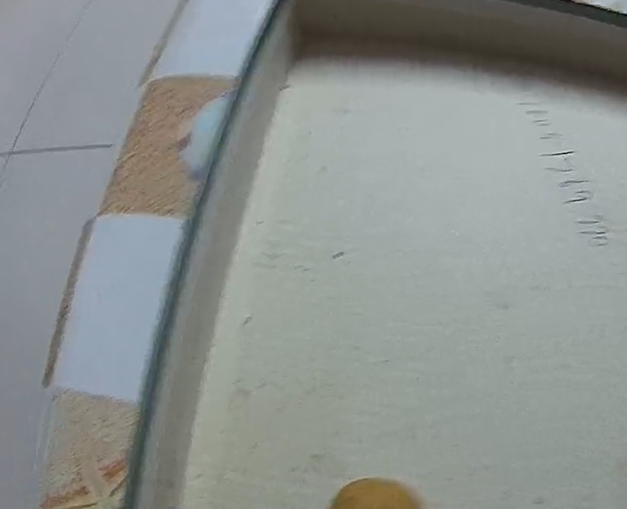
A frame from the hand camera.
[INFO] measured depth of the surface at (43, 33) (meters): 1.173
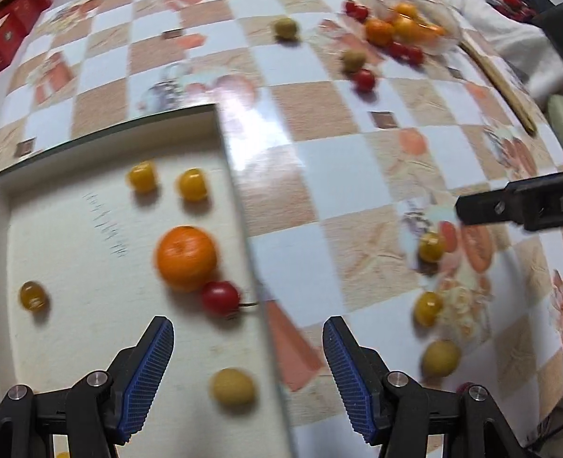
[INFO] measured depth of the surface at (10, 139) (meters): 0.199
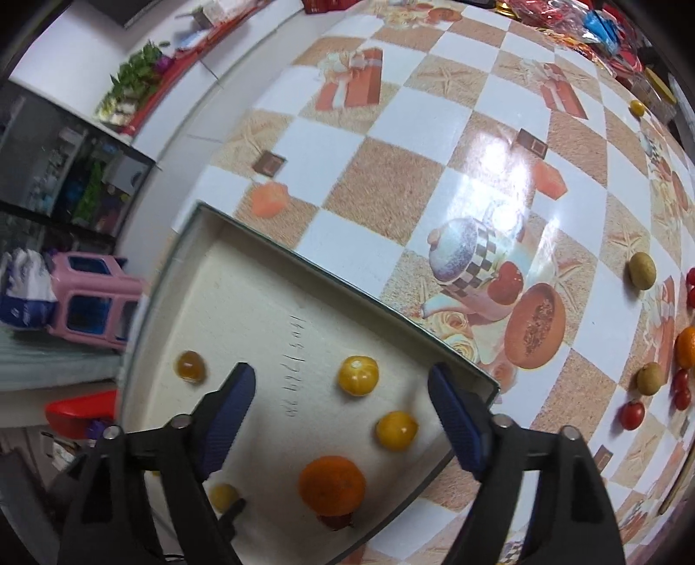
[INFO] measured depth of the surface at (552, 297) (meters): 0.128
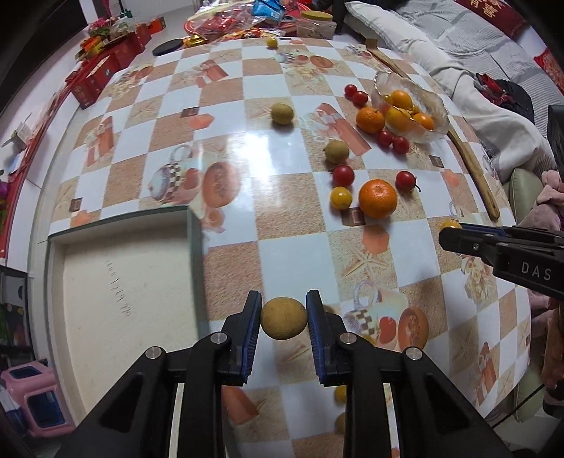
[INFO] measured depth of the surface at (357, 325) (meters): 0.179
